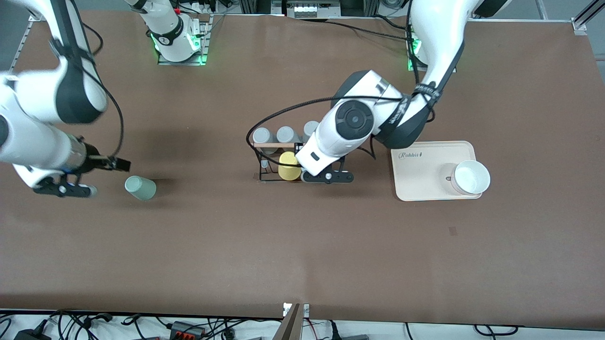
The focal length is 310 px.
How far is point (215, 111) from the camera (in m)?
1.199
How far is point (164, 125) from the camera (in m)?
1.177
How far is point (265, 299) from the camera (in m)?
0.979
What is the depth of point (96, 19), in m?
1.338
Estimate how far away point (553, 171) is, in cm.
111.9
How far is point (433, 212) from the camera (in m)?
1.068
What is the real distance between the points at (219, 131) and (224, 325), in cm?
67.1
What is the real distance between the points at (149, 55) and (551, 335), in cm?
174.8
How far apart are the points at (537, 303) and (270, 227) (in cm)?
88.6
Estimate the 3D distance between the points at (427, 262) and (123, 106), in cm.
126.1
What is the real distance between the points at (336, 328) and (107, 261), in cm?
77.2
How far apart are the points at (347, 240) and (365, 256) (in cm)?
7.6
